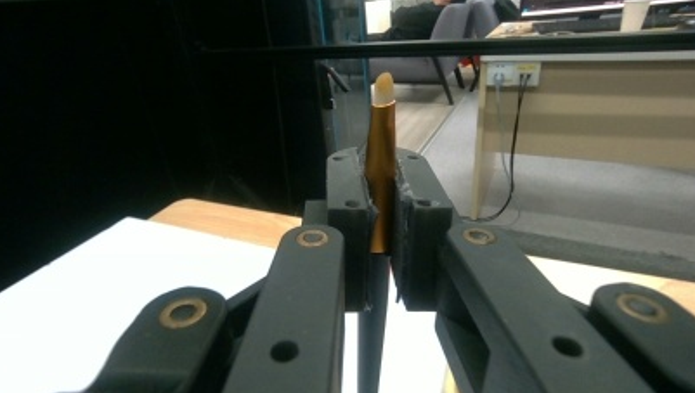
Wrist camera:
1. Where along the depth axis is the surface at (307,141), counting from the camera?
154 cm
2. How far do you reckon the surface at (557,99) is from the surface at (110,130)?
151 cm
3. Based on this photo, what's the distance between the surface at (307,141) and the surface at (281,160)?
14 cm
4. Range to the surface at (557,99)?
130 cm
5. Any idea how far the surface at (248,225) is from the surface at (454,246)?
53 cm
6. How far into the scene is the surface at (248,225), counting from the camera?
57 cm
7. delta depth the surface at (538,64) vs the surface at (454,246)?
120 cm
